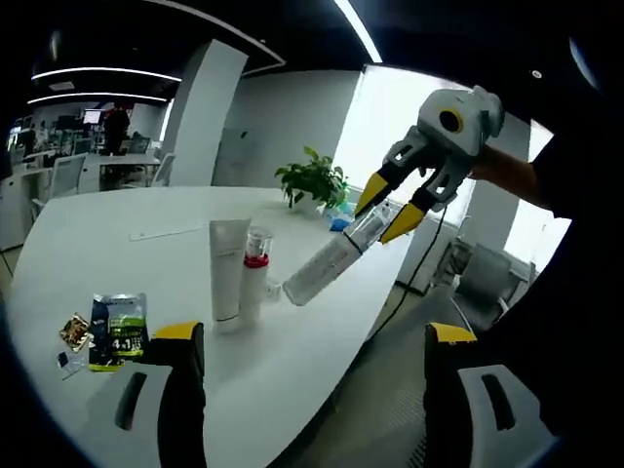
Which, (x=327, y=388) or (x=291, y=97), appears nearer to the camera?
(x=327, y=388)

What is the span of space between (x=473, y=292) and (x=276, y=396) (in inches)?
70.72

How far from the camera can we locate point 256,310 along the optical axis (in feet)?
1.036

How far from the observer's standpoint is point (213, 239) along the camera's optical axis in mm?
218

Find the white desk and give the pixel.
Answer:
[117, 234]

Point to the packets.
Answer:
(117, 330)

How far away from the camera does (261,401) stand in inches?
7.52

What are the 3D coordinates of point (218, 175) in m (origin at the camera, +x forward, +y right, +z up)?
(3.785, -1.992, 1.205)

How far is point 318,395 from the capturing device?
221mm

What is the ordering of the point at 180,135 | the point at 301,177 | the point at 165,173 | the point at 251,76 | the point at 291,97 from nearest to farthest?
the point at 301,177
the point at 165,173
the point at 180,135
the point at 291,97
the point at 251,76

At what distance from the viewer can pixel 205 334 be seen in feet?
0.855

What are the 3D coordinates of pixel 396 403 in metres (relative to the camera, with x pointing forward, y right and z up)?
(0.190, 0.108, -0.227)

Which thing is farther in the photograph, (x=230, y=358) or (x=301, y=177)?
(x=301, y=177)

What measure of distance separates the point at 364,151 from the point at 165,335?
269.6 centimetres

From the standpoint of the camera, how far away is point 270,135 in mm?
3072

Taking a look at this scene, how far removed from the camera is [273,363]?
0.845 feet

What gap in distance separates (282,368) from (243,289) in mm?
132

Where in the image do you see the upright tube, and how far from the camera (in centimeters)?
(227, 269), 24.5 centimeters

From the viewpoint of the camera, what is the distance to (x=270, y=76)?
294.9 centimetres

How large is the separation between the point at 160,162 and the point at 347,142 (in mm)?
2413
